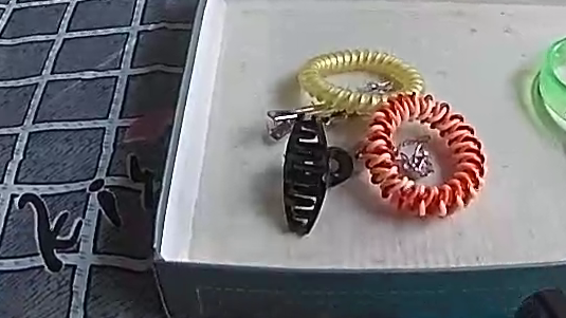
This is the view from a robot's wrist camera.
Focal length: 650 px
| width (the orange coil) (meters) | 0.05 |
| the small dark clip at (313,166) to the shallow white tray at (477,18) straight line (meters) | 0.17 |
